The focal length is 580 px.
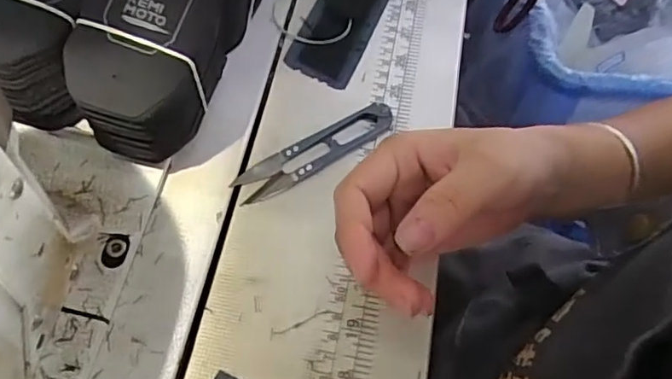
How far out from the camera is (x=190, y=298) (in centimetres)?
30.0

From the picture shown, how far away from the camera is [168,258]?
308 millimetres

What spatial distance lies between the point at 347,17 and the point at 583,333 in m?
0.236

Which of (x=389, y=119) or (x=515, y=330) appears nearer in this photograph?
(x=389, y=119)

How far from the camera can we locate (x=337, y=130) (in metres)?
0.348

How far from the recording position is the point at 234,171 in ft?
1.094

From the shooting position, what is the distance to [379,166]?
260mm

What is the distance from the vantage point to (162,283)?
11.85 inches

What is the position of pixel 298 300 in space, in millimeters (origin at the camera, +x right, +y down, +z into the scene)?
(-20, 57, 303)

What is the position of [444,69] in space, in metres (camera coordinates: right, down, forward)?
(0.070, -0.077, 0.373)

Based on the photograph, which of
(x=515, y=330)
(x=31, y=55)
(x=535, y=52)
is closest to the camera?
(x=31, y=55)

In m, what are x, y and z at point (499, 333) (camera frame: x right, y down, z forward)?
(0.111, 0.097, 0.407)

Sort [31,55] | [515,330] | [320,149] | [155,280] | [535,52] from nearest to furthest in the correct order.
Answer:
[31,55] < [155,280] < [320,149] < [515,330] < [535,52]

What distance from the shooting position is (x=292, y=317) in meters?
0.299

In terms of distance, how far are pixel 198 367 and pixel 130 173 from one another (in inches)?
4.33

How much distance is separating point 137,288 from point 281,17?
0.671 feet

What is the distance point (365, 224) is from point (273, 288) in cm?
8.7

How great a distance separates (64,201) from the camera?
0.976 ft

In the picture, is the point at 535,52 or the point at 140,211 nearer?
the point at 140,211

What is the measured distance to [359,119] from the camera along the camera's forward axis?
0.352 m

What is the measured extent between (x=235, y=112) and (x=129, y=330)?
145mm

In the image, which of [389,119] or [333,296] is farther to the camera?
[389,119]

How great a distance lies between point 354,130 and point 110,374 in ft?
0.616
